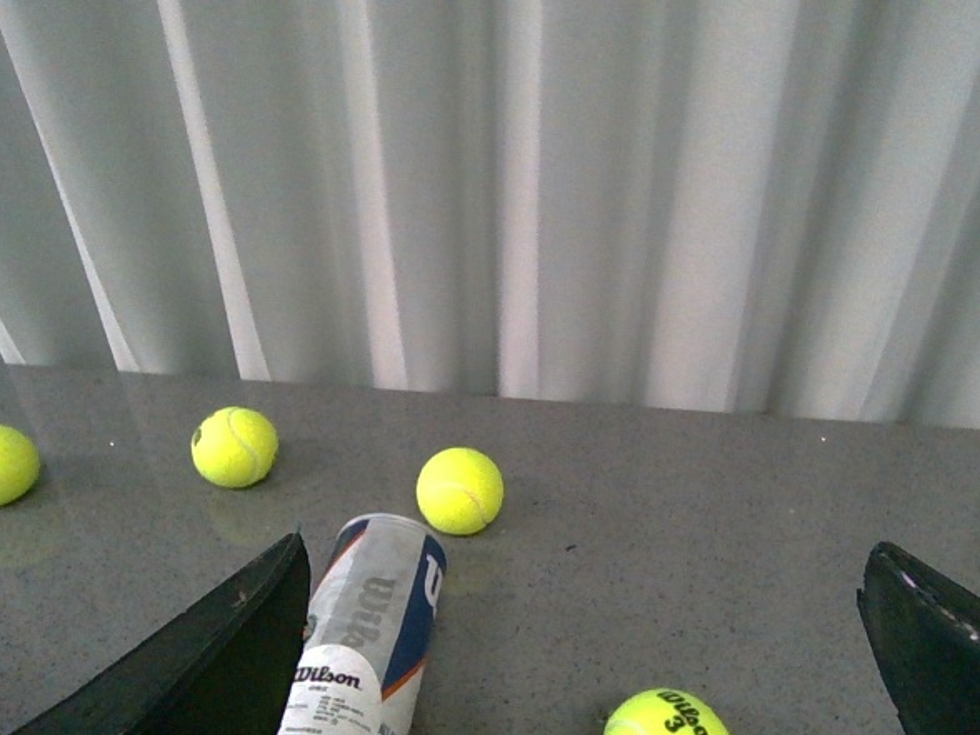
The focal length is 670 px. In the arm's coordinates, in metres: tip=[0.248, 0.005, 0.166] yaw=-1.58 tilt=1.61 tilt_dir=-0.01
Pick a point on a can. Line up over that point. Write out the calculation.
Can: pixel (347, 717)
Spot straight below the gripper: below the picture
Offset right in the picture ≈ -0.095 m
Offset up in the picture ≈ 0.130 m
Picture right, in the arm's axes = (cos(yaw), sin(yaw)) = (cos(-1.58), sin(-1.58)) = (-0.009, -1.000)
Picture up, in the arm's axes = (-sin(yaw), cos(yaw)) = (1.000, -0.009)
Move = offset right * picture right + offset up * picture up = -0.095 * (-0.009, -1.000) + 0.130 * (1.000, -0.009) = (0.131, 0.094) m
Goal = tip + move = (0.248, 0.005) + (0.131, 0.094) = (0.379, 0.099) m
Length of the move = sqrt(0.131^2 + 0.094^2) = 0.161 m
Already lined up (within 0.02 m)? 0.161 >= 0.02, so no
